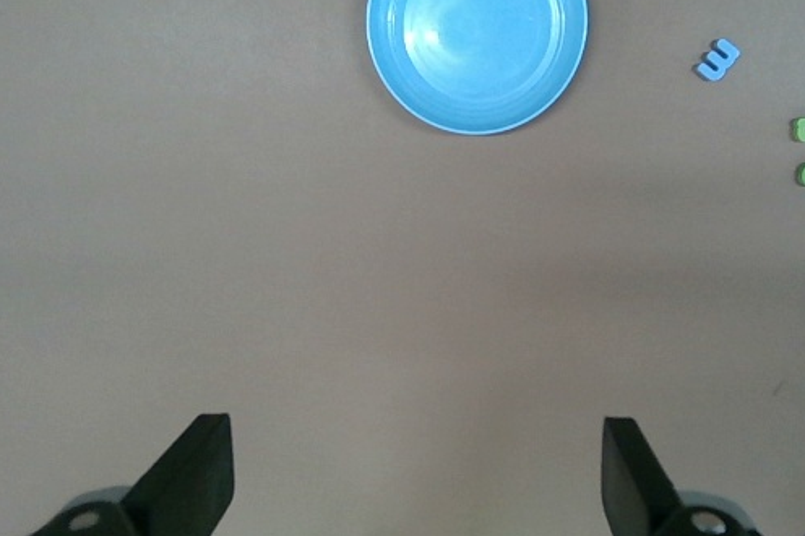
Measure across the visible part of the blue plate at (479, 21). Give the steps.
True size ≈ 20.1 cm
Edge pixels: (365, 20), (588, 20)
Size in pixels = 588 - 365 = 223 px
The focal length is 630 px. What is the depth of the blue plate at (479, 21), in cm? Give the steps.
Distance from the camera = focal length × true size / size in pixels = 630 × 20.1 / 223 = 56.8 cm
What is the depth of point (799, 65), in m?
0.593
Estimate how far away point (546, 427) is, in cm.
66.3
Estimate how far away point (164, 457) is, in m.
0.127
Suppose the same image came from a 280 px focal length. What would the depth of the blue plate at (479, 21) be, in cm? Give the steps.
Distance from the camera = focal length × true size / size in pixels = 280 × 20.1 / 223 = 25.2 cm
